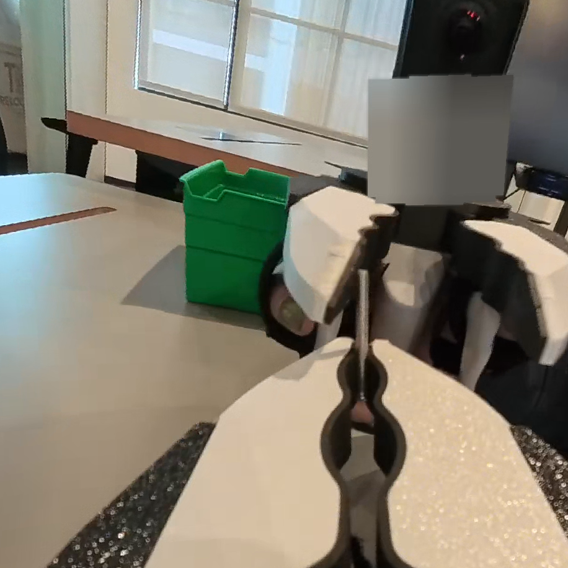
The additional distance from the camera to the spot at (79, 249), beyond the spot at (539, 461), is 47.9 cm.
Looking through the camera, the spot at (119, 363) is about 33.9 cm away.
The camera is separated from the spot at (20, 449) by 24.3 cm.
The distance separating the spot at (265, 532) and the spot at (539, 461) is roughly 4.9 cm.
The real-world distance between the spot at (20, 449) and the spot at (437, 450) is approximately 22.3 cm.
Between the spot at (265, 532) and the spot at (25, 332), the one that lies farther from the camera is the spot at (25, 332).
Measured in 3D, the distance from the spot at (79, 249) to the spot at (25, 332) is 20.8 cm.
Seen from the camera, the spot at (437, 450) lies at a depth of 8.2 cm.
